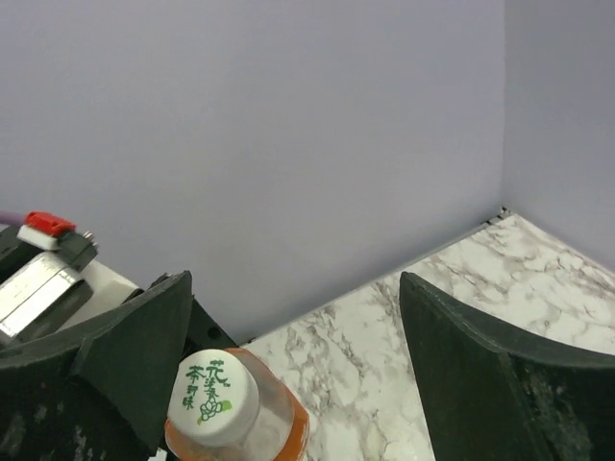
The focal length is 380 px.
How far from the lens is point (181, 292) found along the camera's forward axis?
0.444ft

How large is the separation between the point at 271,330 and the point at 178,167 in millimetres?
424

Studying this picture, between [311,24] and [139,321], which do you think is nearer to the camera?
[139,321]

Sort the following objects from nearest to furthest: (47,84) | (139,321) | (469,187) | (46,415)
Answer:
(46,415)
(139,321)
(47,84)
(469,187)

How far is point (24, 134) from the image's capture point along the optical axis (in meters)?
0.49

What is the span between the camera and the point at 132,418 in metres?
0.10

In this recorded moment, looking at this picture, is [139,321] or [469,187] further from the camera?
[469,187]

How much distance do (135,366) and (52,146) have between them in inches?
20.89

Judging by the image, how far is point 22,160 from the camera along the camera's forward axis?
19.87 inches

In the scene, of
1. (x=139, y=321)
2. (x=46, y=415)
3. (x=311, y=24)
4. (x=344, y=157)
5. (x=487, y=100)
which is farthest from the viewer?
(x=487, y=100)

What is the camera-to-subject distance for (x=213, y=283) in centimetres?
71.8

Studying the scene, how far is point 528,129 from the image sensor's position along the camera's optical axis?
2.350ft

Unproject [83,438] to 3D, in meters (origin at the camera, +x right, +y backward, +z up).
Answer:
(-0.048, -0.078, -0.043)

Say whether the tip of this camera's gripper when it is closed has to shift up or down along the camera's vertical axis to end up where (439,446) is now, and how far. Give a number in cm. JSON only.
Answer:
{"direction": "down", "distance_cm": 4.0}

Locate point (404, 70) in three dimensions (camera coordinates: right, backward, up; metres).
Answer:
(0.157, -0.629, 0.273)

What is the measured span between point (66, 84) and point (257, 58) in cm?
25.1

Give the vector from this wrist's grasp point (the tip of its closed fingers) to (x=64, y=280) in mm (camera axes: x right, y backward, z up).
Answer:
(-111, -28, -3)

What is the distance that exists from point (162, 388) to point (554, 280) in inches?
30.26

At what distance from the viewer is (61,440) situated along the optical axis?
7.2 cm

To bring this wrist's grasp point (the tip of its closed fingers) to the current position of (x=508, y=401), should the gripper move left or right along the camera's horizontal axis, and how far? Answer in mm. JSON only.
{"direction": "right", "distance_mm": 41}

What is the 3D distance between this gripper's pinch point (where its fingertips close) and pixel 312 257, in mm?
622

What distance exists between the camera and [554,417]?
0.06 m

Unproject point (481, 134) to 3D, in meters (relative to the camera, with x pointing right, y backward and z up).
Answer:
(0.348, -0.760, 0.200)

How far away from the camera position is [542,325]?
64.3 cm

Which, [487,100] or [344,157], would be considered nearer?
[344,157]

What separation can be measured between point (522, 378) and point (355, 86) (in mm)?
612

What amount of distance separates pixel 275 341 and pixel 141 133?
0.47 m
